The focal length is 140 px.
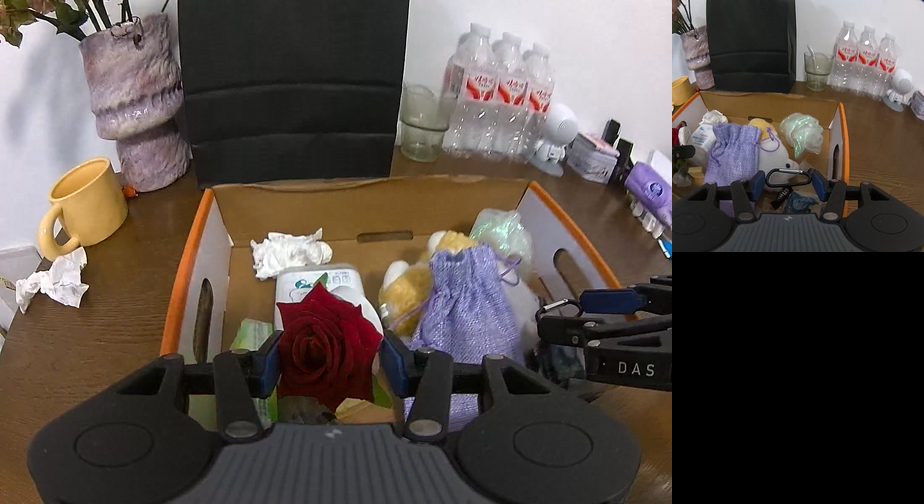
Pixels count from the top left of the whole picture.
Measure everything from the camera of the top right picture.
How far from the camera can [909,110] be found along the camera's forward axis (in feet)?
1.35

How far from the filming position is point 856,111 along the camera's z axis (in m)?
0.37

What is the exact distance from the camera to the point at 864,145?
0.28 m

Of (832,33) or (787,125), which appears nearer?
(787,125)

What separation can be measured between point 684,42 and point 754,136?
0.45 m

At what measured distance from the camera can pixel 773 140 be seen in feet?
0.65

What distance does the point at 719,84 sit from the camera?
40.8cm

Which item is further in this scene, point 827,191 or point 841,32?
point 841,32

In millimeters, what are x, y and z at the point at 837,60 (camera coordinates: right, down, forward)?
(112, -188, 371)

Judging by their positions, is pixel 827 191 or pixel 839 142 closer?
pixel 827 191

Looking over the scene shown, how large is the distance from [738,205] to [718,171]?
0.15 meters

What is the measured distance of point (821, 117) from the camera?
28.4 centimetres

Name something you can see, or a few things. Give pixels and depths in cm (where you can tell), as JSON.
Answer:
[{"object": "white plush toy", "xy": [774, 155], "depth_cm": 18.9}, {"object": "crinkly greenish mesh puff", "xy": [802, 131]}, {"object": "wooden tabletop", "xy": [885, 147], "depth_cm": 27.4}, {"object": "black carabiner", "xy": [789, 177], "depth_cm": 18.9}, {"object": "woven lilac drawstring pouch", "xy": [734, 151], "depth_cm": 17.5}]

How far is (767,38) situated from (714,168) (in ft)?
1.02

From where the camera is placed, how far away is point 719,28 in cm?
29.1

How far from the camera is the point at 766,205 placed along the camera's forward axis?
0.18 meters

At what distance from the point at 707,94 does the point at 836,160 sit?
0.31 meters

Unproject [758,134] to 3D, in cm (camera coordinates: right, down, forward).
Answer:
(-5.3, 1.1, 19.0)
